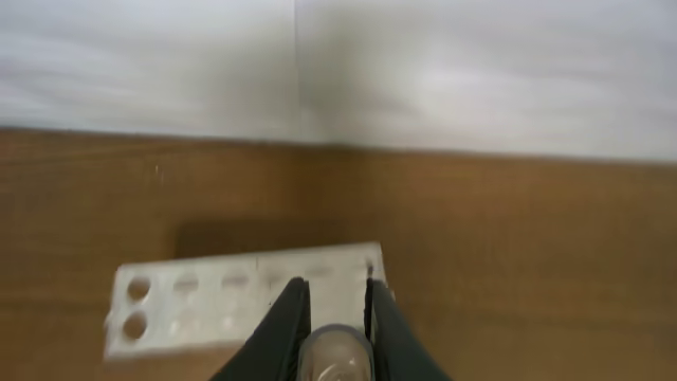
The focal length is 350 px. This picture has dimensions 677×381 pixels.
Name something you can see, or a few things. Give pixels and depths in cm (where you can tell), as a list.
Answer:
- test tube (333, 358)
- white rack (212, 302): 22.7 cm

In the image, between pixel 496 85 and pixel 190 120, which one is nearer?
pixel 496 85

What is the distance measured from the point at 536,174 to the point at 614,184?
0.285 feet

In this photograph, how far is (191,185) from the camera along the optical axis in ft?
1.152

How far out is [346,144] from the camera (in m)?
0.380

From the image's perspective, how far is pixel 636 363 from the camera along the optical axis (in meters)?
0.309

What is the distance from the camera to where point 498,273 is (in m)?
0.334

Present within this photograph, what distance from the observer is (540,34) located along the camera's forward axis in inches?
9.53

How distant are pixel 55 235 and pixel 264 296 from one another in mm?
239

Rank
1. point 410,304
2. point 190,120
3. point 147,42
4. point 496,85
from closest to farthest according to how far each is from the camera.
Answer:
point 147,42 → point 496,85 → point 410,304 → point 190,120

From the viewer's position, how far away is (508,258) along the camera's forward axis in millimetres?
340

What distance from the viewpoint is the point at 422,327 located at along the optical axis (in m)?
0.311

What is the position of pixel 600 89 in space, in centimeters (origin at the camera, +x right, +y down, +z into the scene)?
(22.3, -8.8, 29.1)

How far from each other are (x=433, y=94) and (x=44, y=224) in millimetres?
382

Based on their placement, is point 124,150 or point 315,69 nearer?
point 315,69

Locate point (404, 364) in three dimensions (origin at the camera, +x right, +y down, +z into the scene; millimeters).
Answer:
(12, 30, 61)

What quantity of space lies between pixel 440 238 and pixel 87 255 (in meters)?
0.336

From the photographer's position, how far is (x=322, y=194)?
355mm
